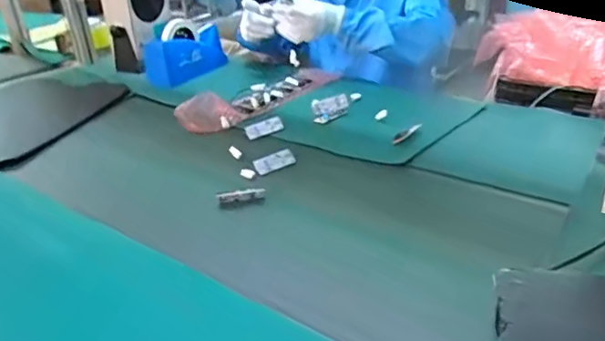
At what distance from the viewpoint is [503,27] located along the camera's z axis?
1.152 metres

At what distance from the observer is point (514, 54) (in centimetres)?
108.6

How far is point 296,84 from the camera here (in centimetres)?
109.1

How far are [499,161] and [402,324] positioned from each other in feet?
1.127

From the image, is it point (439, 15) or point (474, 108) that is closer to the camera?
point (474, 108)

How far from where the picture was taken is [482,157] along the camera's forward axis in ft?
3.124

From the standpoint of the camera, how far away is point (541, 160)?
95.6 centimetres

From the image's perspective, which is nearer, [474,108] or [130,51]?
[474,108]

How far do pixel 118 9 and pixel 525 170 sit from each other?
0.948 meters

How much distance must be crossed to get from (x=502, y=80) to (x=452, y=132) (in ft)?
0.642

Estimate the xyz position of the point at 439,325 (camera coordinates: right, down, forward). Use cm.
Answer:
(25.4, 28.7, 99.4)

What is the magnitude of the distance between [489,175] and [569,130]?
0.517ft

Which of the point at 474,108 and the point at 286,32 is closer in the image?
the point at 474,108

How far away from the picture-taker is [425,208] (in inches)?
38.40

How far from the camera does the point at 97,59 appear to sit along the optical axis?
1391 millimetres

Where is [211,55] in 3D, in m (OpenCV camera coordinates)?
(-0.216, -0.274, 1.278)

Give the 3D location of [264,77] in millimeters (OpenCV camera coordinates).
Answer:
(-95, -235, 1353)

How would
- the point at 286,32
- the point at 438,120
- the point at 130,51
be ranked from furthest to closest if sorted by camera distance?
the point at 130,51, the point at 286,32, the point at 438,120

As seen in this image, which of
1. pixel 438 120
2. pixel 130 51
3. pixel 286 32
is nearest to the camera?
pixel 438 120

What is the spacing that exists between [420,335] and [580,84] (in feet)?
1.779

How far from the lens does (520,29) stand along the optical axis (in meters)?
1.124

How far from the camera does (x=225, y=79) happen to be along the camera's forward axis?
4.219 feet

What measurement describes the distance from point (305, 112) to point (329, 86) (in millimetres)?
175
